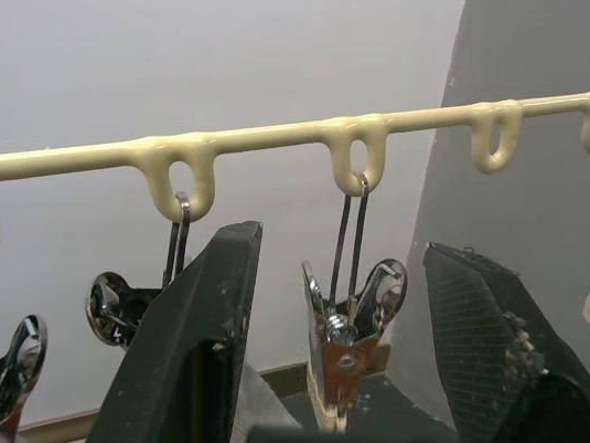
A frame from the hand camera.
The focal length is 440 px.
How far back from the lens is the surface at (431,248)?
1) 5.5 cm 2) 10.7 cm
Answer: 2)
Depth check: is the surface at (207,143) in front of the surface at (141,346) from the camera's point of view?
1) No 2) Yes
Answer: 1)
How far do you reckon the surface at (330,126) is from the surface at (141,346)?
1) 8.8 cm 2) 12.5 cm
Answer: 1)
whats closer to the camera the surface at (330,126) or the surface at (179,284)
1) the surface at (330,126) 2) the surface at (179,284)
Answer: 2)
